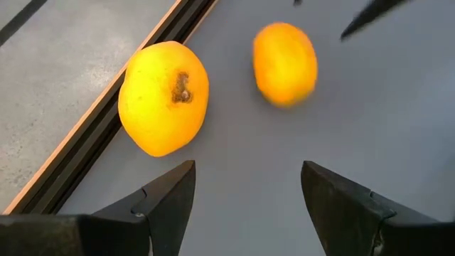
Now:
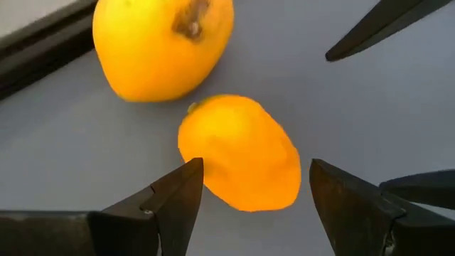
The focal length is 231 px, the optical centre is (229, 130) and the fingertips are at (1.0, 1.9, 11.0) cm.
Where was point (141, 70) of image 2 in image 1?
[162, 134]
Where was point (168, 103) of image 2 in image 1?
[185, 148]
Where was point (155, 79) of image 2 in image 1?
[172, 136]
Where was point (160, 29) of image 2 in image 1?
[165, 105]
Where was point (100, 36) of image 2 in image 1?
[129, 124]
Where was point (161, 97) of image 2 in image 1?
[177, 146]
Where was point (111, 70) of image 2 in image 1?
[142, 142]
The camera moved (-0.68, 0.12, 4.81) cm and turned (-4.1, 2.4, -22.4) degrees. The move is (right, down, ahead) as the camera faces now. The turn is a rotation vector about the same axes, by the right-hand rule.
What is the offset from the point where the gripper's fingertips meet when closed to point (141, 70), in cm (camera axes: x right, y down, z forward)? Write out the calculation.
Match in image 1: (162, 134)
Lens distortion: small
Corrected for the turn = (162, 134) rotated by (4.1, -2.4, 22.4) degrees = (158, 90)
Parallax in y = 90 - 70 = 20 px
Pixels from centre = 90 - 130 = -40 px
Depth = (focal length * move down - pixels from centre * move ahead) / parallax = (231 * 0.12 - (-40) * 4.81) / 20 = (27.72 - (-192.4)) / 20 = 220.12 / 20 = 11.0 cm
Right of the camera = (x - centre x) * depth / focal length = (141 - 229) * 11.0 / 231 = -4.2 cm
Down from the camera = (y - centre y) * depth / focal length = (70 - 130) * 11.0 / 231 = -2.9 cm
Offset = (right, down, depth) - fingertips = (-4.2, -2.9, 11.0) - (1.0, 1.9, 11.0) = (-5.2, -4.8, 0.0) cm
Between the fingers? no
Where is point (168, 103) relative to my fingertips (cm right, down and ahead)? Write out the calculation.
Match in image 1: (185, 148)
Lens distortion: small
Corrected for the turn = (185, 148) rotated by (4.1, -2.4, 22.4) degrees = (175, 112)
Parallax in y = 112 - 103 = 9 px, too small to triangulate
Depth: about 15.9 cm
Right of the camera = (x - centre x) * depth / focal length = (168 - 229) * 15.9 / 231 = -4.2 cm
Down from the camera = (y - centre y) * depth / focal length = (103 - 130) * 15.9 / 231 = -1.9 cm
Offset = (right, down, depth) - fingertips = (-4.2, -1.9, 15.9) - (1.0, 1.9, 11.0) = (-5.2, -3.8, 4.9) cm
Between the fingers? no
